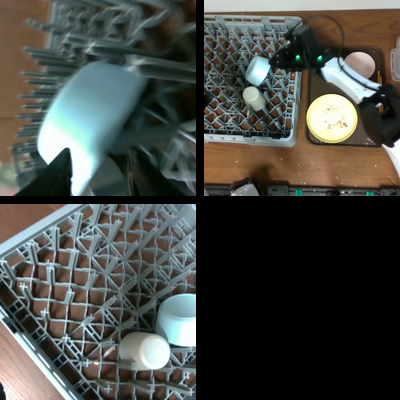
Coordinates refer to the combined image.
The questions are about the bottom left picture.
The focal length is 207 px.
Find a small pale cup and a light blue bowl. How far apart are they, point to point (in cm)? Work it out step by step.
Small pale cup: at (145, 350), depth ≈ 33.8 cm
Light blue bowl: at (186, 319), depth ≈ 34.9 cm
Difference in the image plane ≈ 8.9 cm
Depth difference = 34.9 - 33.8 = 1.1 cm
Straight-line distance = sqrt(difference in the image plane^2 + depth difference^2) = sqrt(8.9^2 + 1.1^2) = 9.0 cm
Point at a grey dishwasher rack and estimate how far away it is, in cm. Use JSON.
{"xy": [54, 296], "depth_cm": 42.5}
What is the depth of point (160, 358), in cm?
34.1
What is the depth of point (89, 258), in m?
0.448
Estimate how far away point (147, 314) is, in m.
0.455
